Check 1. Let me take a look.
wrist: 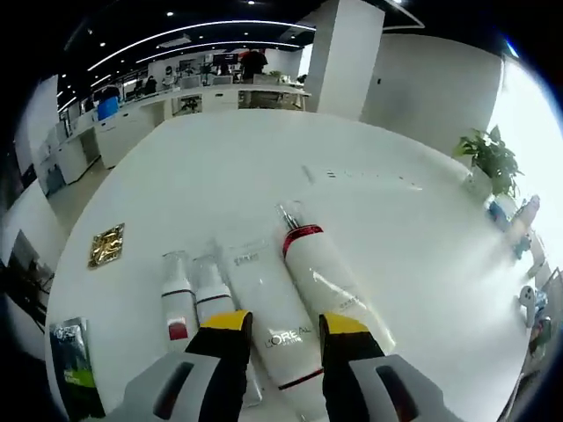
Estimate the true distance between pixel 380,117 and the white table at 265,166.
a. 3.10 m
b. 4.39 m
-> a. 3.10 m
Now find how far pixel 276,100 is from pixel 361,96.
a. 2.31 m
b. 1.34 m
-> b. 1.34 m
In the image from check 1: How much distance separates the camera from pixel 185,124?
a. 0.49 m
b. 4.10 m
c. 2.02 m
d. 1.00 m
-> a. 0.49 m
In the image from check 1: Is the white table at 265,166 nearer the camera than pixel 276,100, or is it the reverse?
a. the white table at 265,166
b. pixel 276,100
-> a. the white table at 265,166
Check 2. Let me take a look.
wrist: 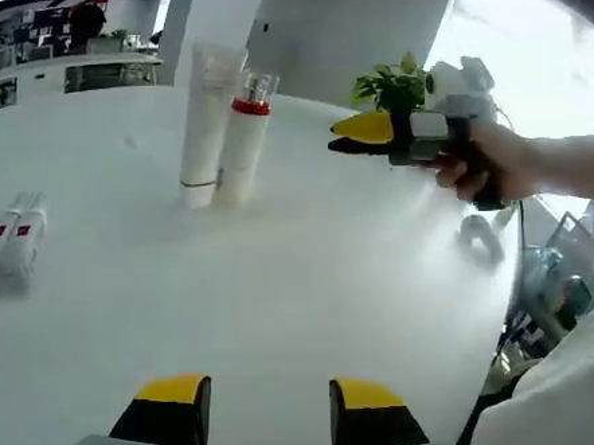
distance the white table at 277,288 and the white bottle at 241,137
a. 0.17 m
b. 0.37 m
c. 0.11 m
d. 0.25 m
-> a. 0.17 m
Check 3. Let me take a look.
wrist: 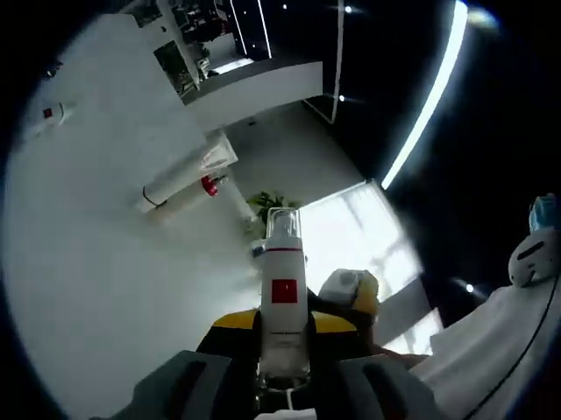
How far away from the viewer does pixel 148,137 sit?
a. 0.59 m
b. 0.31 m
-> b. 0.31 m
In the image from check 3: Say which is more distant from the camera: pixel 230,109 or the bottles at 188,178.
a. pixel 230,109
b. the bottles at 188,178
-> a. pixel 230,109
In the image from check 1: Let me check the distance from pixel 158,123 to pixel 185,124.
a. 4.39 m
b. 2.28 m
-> b. 2.28 m
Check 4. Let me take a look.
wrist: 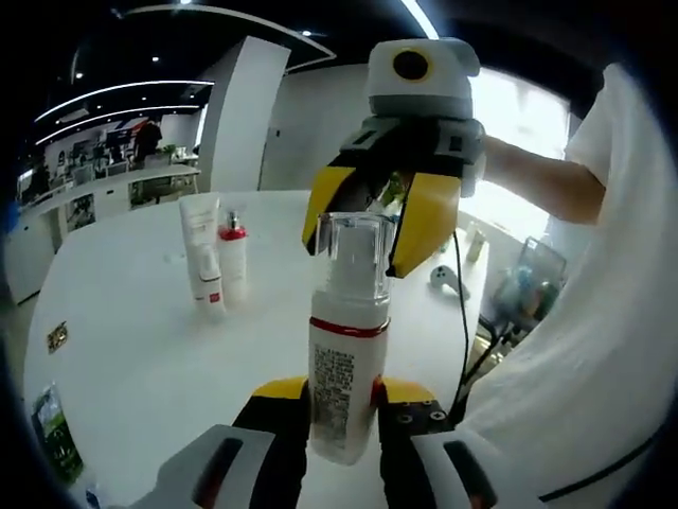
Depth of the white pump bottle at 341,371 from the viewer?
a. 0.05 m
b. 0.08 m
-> b. 0.08 m
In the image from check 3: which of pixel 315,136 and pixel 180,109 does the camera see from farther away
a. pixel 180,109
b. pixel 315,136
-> b. pixel 315,136
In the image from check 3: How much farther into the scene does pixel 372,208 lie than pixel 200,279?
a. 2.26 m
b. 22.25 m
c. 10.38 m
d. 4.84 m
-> a. 2.26 m
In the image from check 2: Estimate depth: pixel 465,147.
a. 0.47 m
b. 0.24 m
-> b. 0.24 m
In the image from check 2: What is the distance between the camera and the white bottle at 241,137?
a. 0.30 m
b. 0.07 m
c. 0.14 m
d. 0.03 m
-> a. 0.30 m
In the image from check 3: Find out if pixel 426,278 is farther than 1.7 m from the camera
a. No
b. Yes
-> b. Yes
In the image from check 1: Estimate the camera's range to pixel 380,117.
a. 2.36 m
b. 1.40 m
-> a. 2.36 m
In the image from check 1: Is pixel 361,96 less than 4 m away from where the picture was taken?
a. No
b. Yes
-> b. Yes
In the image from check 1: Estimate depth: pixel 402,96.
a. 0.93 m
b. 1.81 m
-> b. 1.81 m
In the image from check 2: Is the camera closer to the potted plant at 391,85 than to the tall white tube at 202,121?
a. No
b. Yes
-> a. No
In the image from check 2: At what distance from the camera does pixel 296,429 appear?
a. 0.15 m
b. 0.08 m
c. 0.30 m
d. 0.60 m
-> a. 0.15 m
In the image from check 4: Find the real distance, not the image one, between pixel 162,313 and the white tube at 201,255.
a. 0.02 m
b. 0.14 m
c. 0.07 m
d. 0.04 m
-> b. 0.14 m
